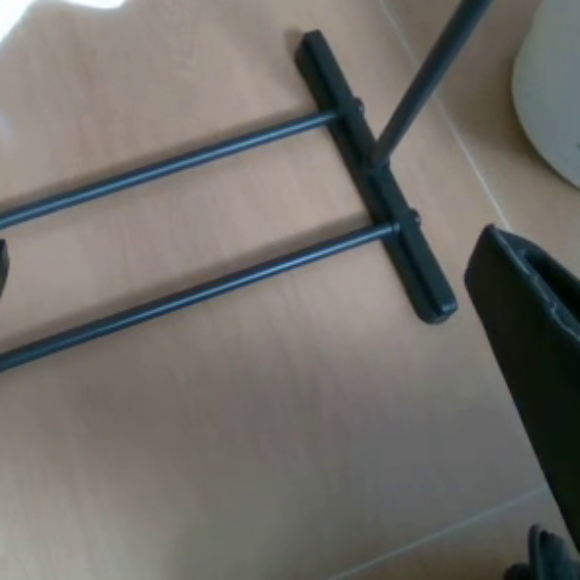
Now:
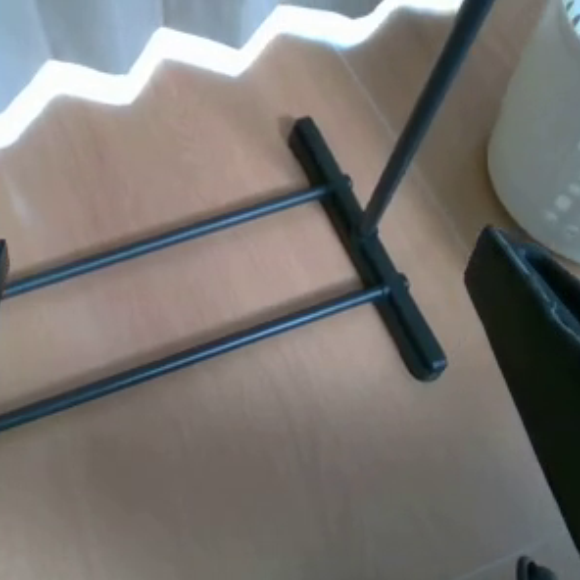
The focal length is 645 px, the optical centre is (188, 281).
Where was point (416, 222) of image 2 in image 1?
[430, 151]
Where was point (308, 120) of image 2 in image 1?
[317, 34]
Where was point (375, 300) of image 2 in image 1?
[383, 238]
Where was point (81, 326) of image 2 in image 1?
[69, 262]
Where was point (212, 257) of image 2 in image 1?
[210, 188]
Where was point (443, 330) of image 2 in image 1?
[455, 271]
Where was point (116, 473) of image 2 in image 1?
[108, 418]
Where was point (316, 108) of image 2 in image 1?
[326, 18]
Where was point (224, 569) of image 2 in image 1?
[219, 516]
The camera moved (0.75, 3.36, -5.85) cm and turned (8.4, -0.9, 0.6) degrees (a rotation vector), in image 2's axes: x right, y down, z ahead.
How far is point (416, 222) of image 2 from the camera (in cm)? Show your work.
In image 1: (430, 151)
Lens distortion: small
Without the rotation = (430, 151) rotated by (-8.4, 0.9, -0.6) degrees = (436, 244)
Disparity in y = 244 - 222 = 22 px
Pixels from centre = 244 - 281 = -37 px
Depth = (focal length × move down - pixels from centre × move ahead) / disparity = (645 × 3.36 - (-37) × (-5.85)) / 22 = (2167.2 - 216.45) / 22 = 1950.75 / 22 = 88.7 cm
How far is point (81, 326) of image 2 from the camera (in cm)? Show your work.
In image 1: (69, 262)
Lens distortion: small
Without the rotation = (69, 262) rotated by (-8.4, 0.9, -0.6) degrees = (79, 358)
Disparity in y = 358 - 326 = 32 px
Pixels from centre = 358 - 281 = 77 px
Depth = (focal length × move down - pixels from centre × move ahead) / disparity = (645 × 3.36 - 77 × (-5.85)) / 32 = (2167.2 - (-450.45)) / 32 = 2617.65 / 32 = 81.8 cm
